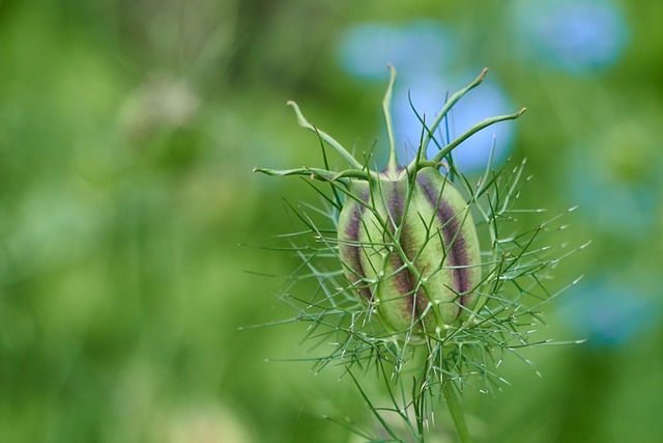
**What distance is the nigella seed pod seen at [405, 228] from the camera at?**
I'd say 9.6 inches.

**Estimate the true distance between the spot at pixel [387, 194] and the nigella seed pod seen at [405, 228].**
Looks like 0.3 inches.

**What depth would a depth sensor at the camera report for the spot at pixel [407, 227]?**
Roughly 9.6 inches.

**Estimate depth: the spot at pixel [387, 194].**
I'd say 9.5 inches.

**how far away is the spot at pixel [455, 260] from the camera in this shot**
The camera is 9.7 inches from the spot at pixel [455, 260].

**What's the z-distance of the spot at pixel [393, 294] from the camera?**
About 9.7 inches from the camera.

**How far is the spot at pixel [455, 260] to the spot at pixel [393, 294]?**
Looks like 0.5 inches.

